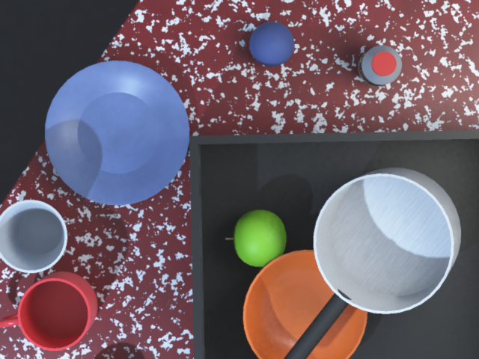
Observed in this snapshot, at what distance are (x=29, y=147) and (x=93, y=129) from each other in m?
0.87

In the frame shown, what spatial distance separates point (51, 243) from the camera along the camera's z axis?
7.328 feet

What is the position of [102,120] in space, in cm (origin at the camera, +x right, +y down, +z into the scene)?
(-17.6, -7.6, 223.0)

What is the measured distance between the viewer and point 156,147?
223.0cm

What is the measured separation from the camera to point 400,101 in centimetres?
223.3

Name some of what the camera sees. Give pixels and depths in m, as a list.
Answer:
- mug [55,311]: 2.236 m
- bottle [379,66]: 2.121 m

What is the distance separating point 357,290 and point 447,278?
0.15m

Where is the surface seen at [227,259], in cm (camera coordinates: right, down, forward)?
(-1.5, 10.4, 223.5)

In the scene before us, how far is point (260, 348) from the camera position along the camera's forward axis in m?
2.19

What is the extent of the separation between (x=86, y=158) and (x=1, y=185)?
2.882 ft

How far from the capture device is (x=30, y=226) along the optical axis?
7.326ft

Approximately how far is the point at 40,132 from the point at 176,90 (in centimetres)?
88.7

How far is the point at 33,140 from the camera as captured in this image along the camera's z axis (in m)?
3.08

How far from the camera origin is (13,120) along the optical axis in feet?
10.09

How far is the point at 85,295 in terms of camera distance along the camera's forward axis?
213.6cm
